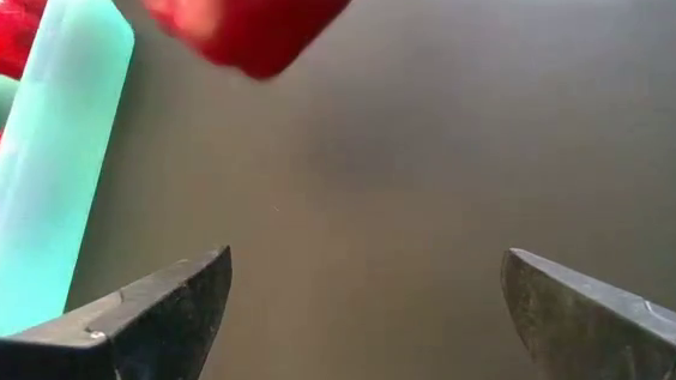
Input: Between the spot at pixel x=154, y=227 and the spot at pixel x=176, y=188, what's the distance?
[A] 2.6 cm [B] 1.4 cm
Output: A
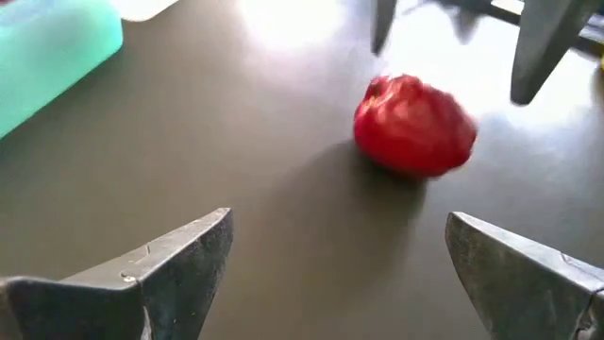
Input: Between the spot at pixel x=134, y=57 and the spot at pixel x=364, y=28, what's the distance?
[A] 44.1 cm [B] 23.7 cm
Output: B
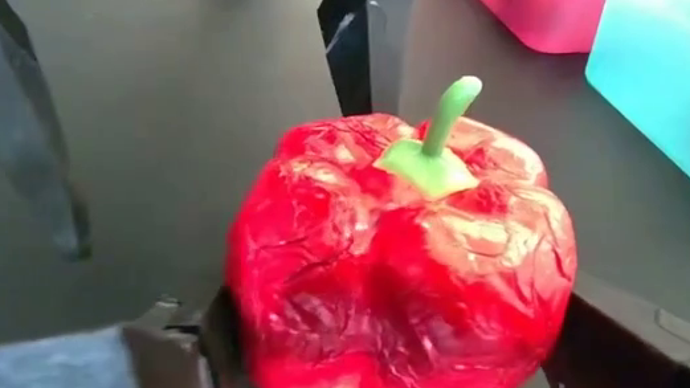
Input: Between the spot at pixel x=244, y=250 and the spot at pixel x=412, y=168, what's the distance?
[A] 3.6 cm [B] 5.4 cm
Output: A
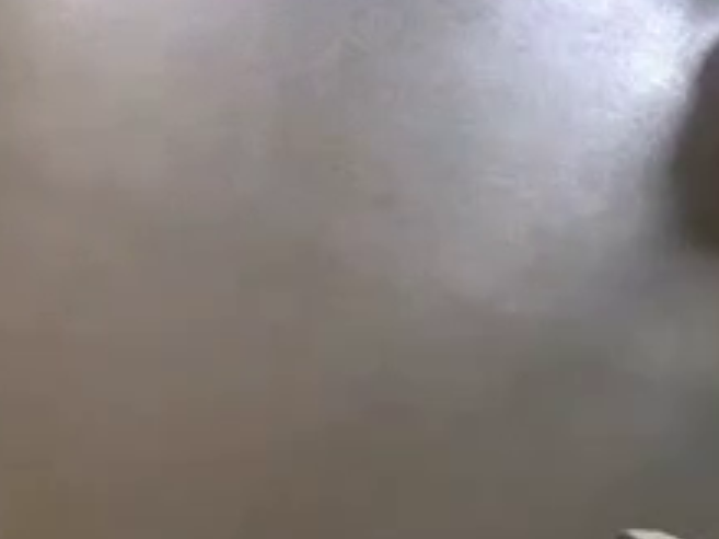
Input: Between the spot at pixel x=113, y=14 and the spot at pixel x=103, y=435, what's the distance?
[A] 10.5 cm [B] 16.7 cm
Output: B
